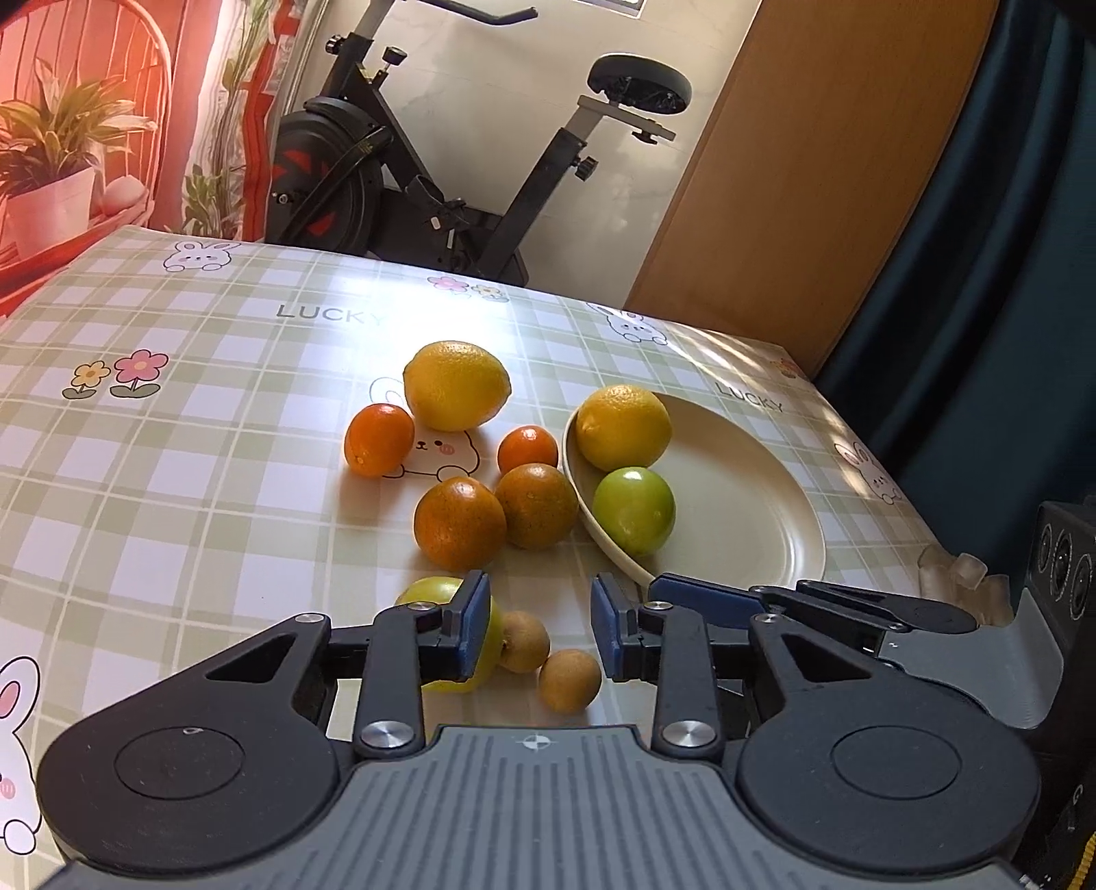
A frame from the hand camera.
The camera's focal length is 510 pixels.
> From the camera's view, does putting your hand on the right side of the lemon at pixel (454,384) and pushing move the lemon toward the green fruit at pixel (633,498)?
no
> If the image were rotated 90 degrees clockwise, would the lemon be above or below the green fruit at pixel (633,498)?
above
